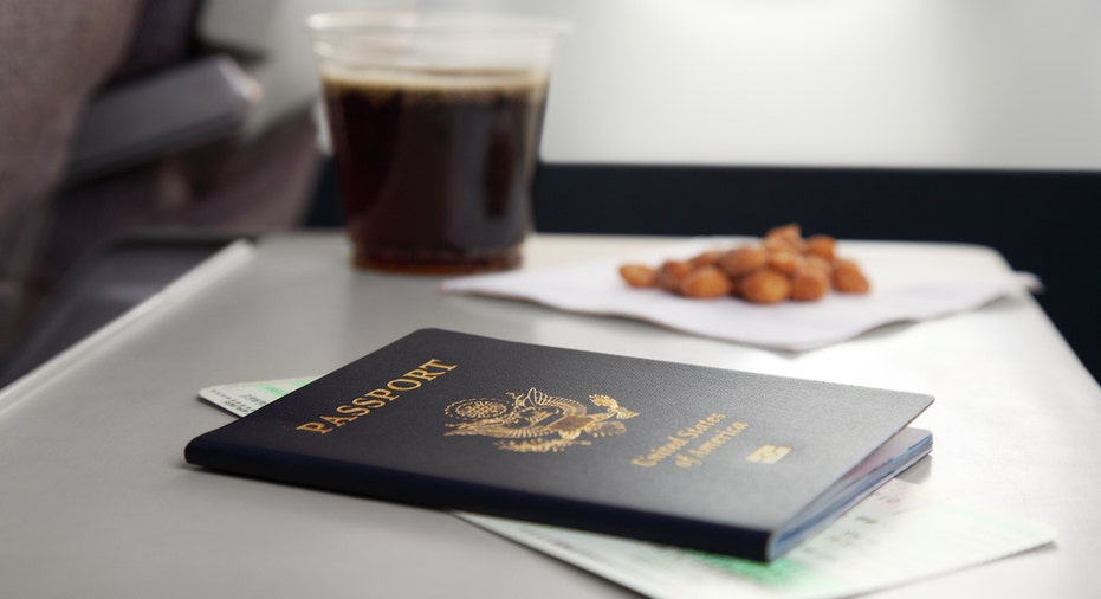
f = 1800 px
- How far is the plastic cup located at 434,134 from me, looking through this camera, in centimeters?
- 53.9 cm
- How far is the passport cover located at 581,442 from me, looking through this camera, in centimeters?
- 37.3 cm
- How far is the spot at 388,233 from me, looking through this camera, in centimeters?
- 55.4 cm
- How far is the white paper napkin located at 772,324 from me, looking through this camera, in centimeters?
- 49.2 cm
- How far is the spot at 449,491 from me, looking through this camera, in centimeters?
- 35.8 cm
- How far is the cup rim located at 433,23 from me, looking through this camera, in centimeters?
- 57.1 cm
